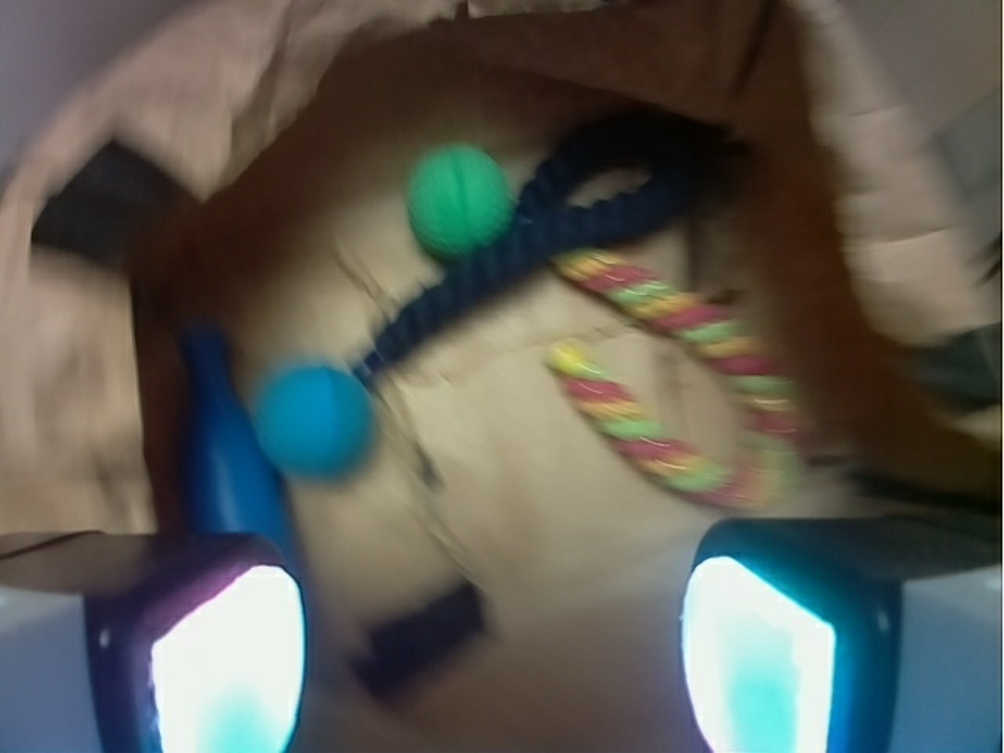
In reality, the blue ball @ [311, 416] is 3.8 cm wide.
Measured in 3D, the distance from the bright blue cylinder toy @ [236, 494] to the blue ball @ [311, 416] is 3.6 cm.
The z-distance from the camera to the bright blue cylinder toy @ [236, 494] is 16.1 cm.
